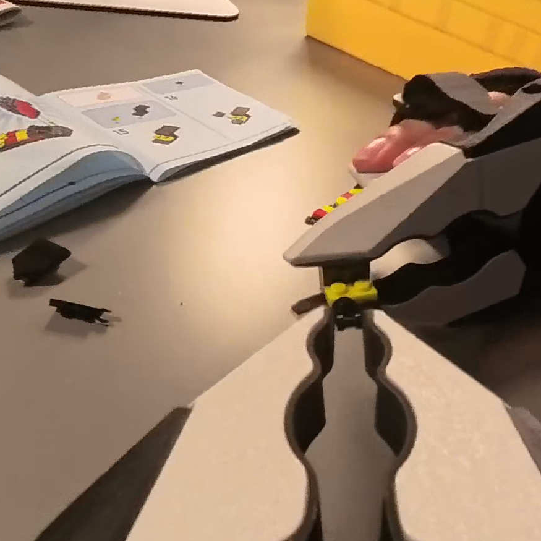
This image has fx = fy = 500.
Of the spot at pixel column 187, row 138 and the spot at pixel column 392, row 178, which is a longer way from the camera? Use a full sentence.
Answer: Out of the spot at pixel column 187, row 138 and the spot at pixel column 392, row 178, the one further from the camera is the spot at pixel column 187, row 138.
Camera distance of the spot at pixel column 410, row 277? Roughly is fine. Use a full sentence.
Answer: Relative to the camera, the spot at pixel column 410, row 277 sits at a depth of 18 centimeters.
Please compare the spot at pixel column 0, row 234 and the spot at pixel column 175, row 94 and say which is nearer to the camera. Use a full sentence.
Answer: Checking the spot at pixel column 0, row 234 against the spot at pixel column 175, row 94, the one with less depth is the spot at pixel column 0, row 234.
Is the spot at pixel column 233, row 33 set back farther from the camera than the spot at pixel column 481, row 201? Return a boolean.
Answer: true
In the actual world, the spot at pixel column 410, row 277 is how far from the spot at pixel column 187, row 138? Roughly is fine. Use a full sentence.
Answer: The vector from the spot at pixel column 410, row 277 to the spot at pixel column 187, row 138 has a length of 21 centimeters.
